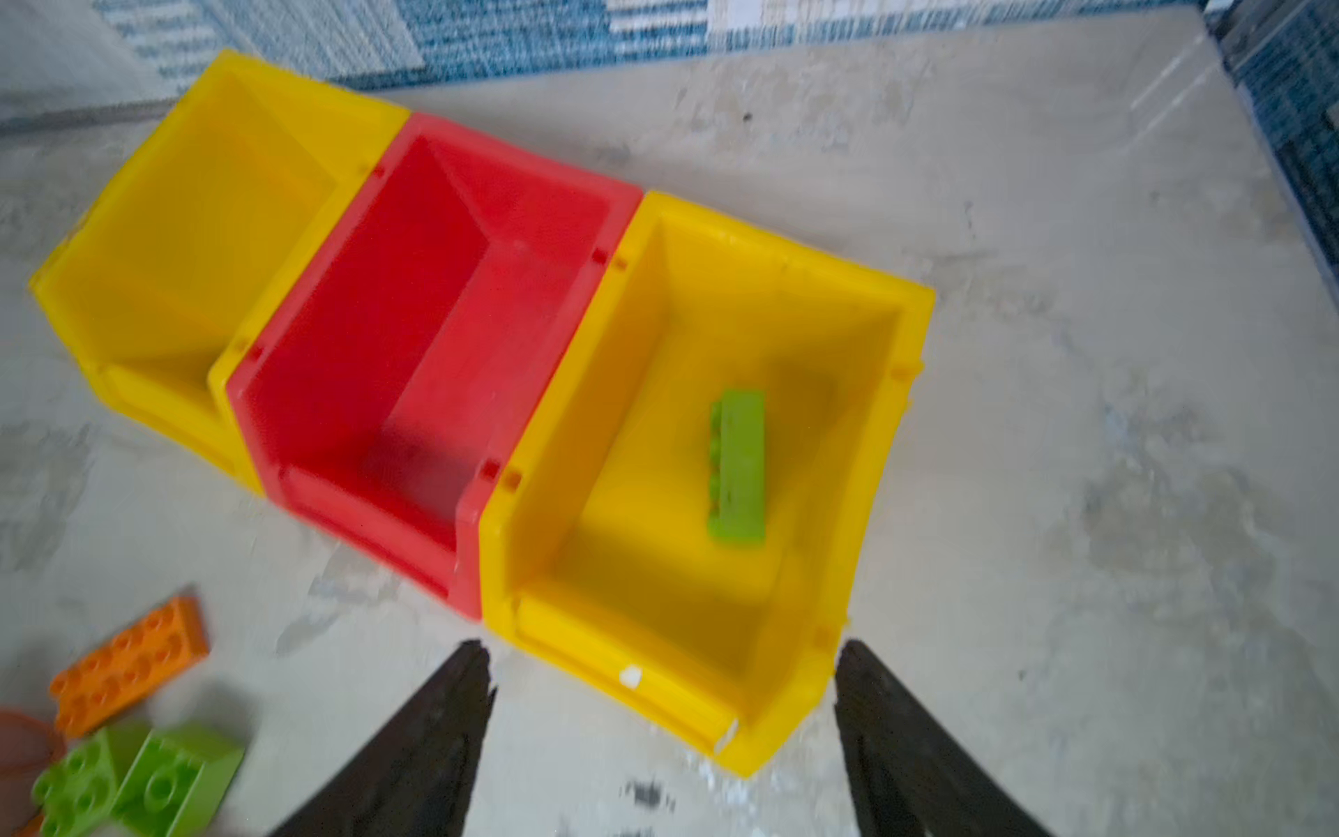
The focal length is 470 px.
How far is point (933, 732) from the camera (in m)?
0.071
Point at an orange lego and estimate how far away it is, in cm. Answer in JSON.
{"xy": [160, 646], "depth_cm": 22.6}
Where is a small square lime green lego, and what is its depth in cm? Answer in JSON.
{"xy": [169, 797], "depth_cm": 20.1}
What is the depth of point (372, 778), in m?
0.063
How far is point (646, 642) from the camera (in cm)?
19.1
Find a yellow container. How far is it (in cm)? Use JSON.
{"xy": [694, 626], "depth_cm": 21.3}
